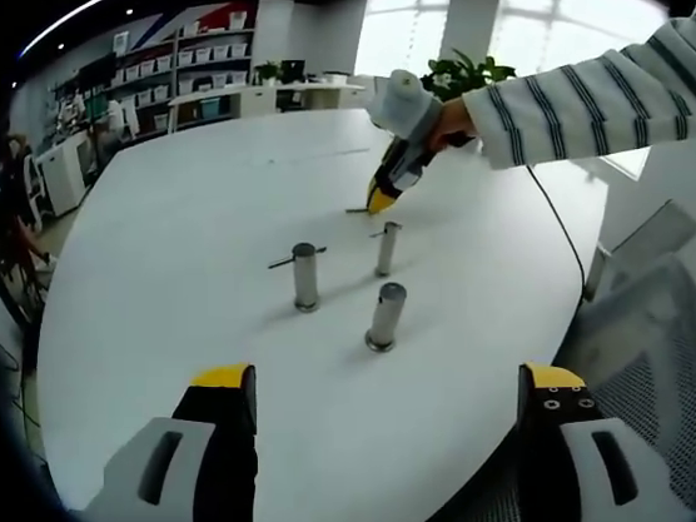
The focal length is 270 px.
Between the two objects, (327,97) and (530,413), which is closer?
(530,413)

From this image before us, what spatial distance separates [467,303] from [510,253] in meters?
0.149

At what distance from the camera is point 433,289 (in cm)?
28.2

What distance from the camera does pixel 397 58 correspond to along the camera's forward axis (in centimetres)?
289.6

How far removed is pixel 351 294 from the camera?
26.8 centimetres

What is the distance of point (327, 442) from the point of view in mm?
158

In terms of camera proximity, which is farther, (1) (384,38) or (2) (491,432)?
(1) (384,38)

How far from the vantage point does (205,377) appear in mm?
95

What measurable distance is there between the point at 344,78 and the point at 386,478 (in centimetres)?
427.9

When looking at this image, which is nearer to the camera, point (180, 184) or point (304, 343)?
point (304, 343)

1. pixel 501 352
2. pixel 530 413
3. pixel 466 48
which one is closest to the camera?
pixel 530 413

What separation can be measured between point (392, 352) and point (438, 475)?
11.4 centimetres

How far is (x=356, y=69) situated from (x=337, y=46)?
858 millimetres

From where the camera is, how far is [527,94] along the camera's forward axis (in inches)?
8.14

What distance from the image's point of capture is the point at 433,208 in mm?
426

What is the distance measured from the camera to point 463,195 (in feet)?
1.592

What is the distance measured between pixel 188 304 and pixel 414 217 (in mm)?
334

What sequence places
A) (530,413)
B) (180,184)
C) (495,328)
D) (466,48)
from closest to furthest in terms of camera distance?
(530,413) → (495,328) → (180,184) → (466,48)

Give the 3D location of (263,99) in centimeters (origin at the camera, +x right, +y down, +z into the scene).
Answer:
(-97.8, -172.6, 240.9)

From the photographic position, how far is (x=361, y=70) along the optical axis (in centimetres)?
357.1

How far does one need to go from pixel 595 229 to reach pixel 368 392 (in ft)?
2.376

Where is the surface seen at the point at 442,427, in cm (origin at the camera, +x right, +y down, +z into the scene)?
(6.8, 13.0, 16.7)

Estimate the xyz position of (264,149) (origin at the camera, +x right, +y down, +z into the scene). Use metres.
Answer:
(-0.213, -0.271, 0.596)
